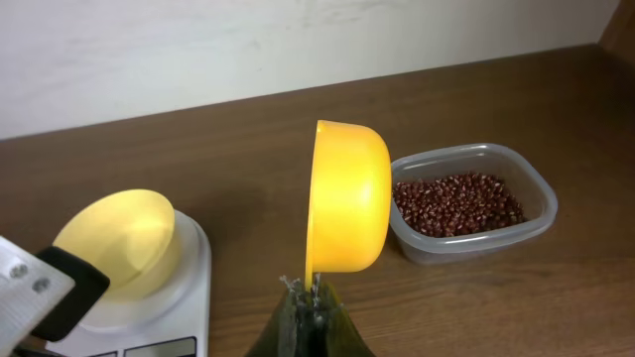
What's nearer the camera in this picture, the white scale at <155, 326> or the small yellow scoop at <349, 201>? small yellow scoop
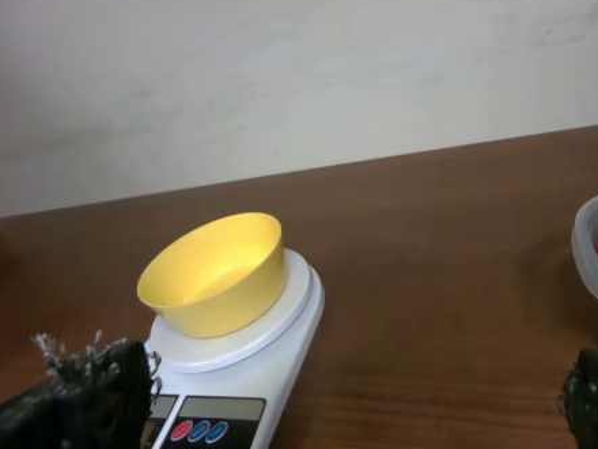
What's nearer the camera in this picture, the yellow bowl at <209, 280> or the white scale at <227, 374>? white scale
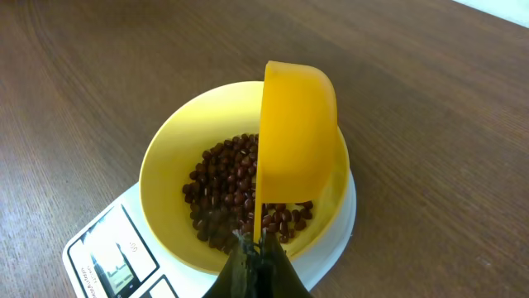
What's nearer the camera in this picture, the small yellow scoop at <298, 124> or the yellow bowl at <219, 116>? small yellow scoop
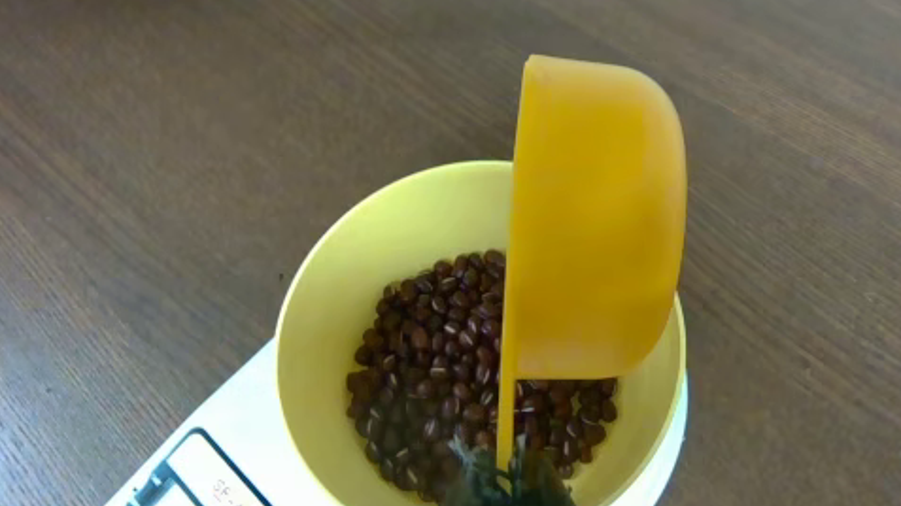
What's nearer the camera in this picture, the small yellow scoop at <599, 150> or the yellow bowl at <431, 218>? small yellow scoop
